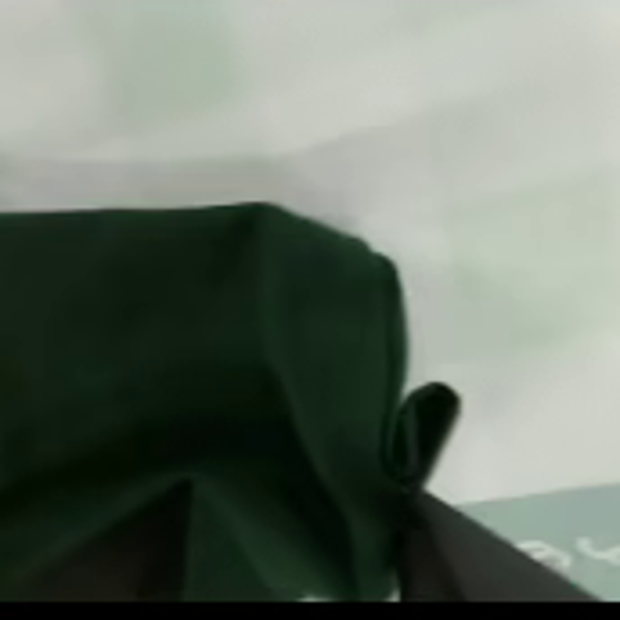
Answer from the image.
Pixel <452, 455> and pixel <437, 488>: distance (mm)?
The Euclidean distance from pixel <452, 455> to pixel <437, 488> measures 12 mm.

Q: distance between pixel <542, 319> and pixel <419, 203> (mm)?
Straight-line distance, pixel <542, 319> to pixel <419, 203>: 45 mm.

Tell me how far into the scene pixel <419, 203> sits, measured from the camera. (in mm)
The camera sees pixel <419, 203> at a depth of 223 mm.

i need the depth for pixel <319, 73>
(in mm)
Pixel <319, 73> is at a depth of 220 mm.

